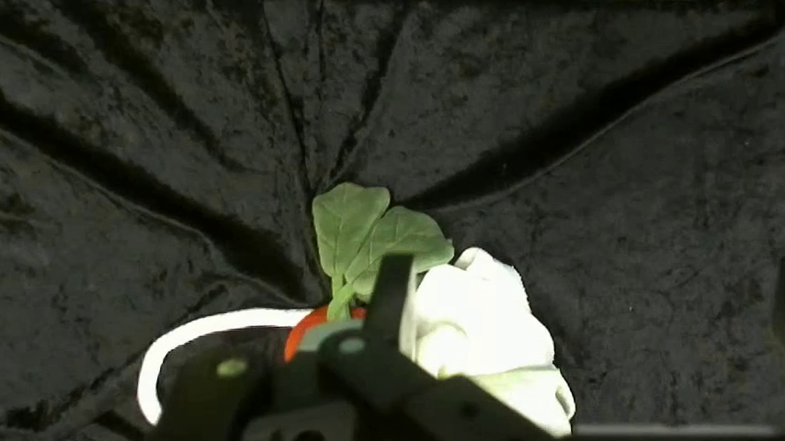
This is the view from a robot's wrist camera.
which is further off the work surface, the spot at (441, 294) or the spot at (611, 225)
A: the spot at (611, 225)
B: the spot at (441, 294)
B

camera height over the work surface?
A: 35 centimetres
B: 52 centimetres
B

